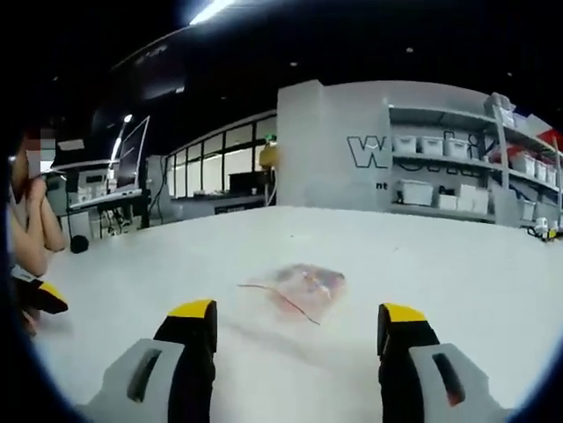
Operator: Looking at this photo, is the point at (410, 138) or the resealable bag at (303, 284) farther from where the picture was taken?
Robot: point at (410, 138)
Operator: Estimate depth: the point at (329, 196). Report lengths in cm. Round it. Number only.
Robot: 120
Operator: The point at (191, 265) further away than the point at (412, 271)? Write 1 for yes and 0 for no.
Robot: 1
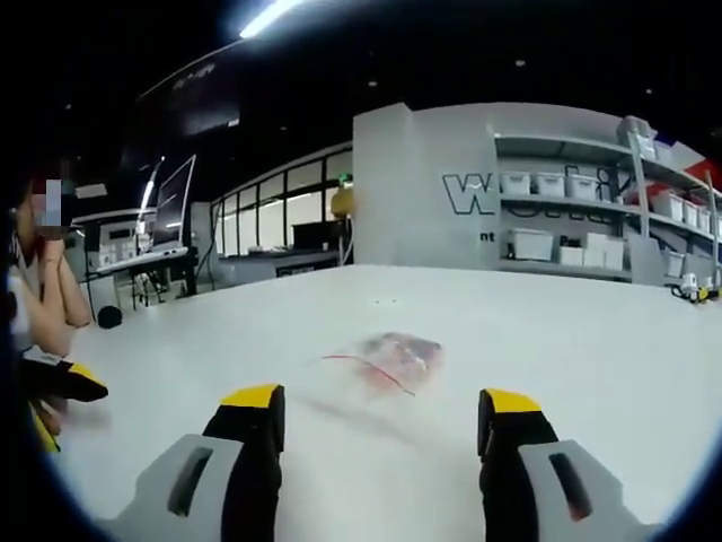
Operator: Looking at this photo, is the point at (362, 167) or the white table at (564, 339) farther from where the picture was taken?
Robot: point at (362, 167)
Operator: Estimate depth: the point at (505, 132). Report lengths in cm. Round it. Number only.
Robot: 201
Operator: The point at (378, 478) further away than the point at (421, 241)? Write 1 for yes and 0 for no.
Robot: 0
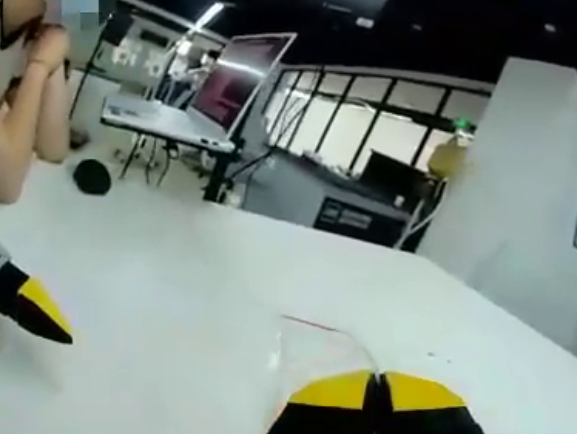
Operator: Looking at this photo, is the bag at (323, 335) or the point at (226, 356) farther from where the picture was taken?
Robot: bag at (323, 335)
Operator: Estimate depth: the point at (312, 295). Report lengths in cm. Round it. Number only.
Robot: 47
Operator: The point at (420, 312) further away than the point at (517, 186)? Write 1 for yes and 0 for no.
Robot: 0
